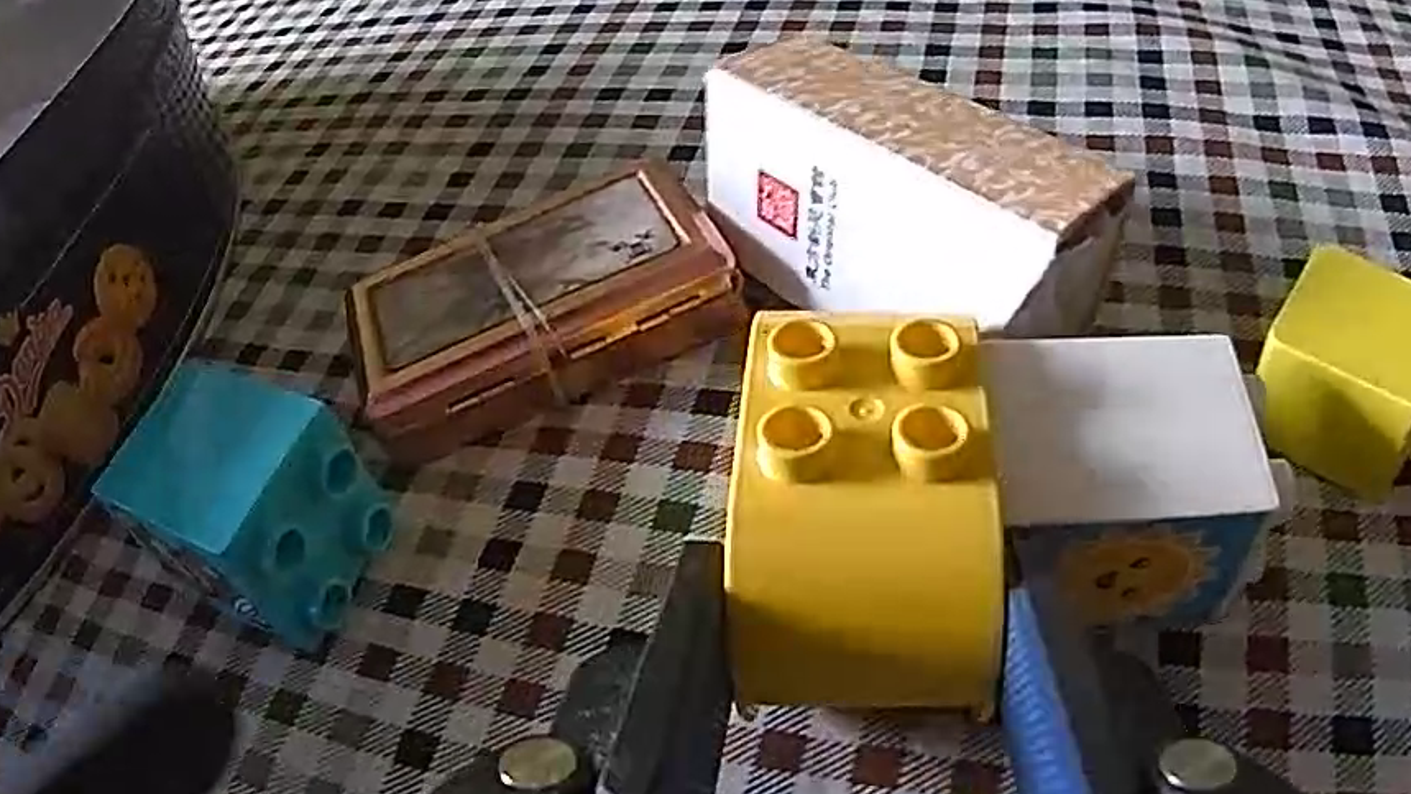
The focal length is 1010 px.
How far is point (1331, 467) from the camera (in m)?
0.155
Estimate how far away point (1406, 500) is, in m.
0.152
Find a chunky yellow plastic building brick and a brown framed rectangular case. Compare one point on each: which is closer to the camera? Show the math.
Chunky yellow plastic building brick: at (859, 487), depth ≈ 11.0 cm
Brown framed rectangular case: at (603, 280), depth ≈ 18.0 cm
Depths: 11.0 < 18.0
Closer: chunky yellow plastic building brick
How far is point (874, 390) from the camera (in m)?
0.122
